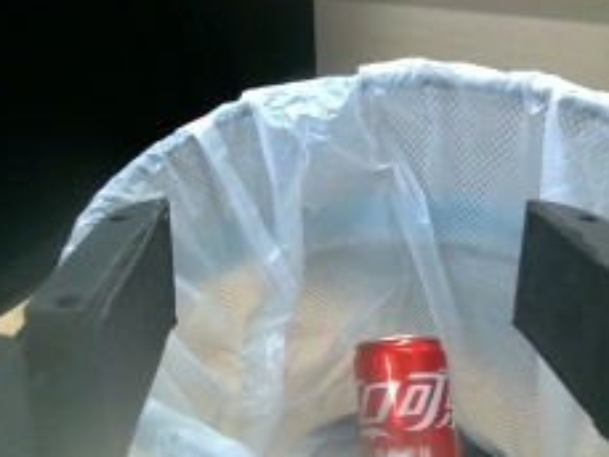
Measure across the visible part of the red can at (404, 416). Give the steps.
Actual size ≈ 5.3 cm
Opposite edges: (362, 423), (451, 410)
Size in pixels = √((451 − 362)² + (423 − 410)²) = 90 px
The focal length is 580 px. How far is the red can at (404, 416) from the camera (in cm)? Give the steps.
Depth = focal length × actual size / size in pixels = 580 × 5.3 / 90 = 34.2 cm
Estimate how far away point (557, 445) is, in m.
0.33
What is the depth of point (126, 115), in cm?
119.6
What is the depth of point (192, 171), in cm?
27.6
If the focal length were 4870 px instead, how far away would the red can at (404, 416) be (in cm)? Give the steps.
Depth = focal length × actual size / size in pixels = 4870 × 5.3 / 90 = 286.8 cm
